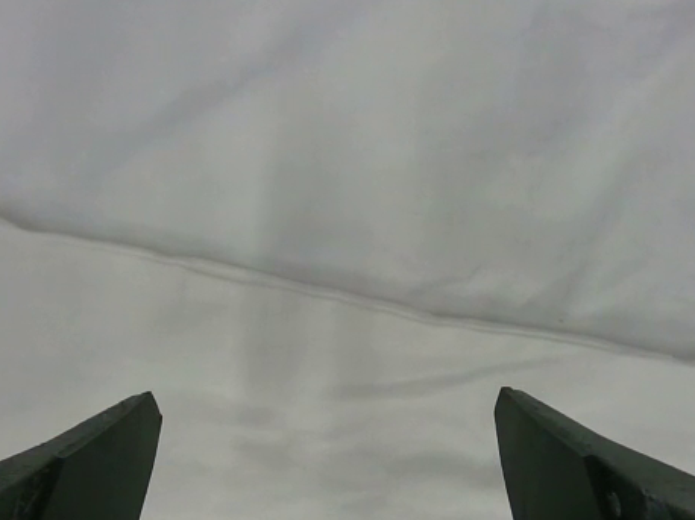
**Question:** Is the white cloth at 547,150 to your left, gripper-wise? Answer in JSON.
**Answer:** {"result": false}

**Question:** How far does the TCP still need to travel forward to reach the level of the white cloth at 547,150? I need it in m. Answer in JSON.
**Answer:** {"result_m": 0.138}

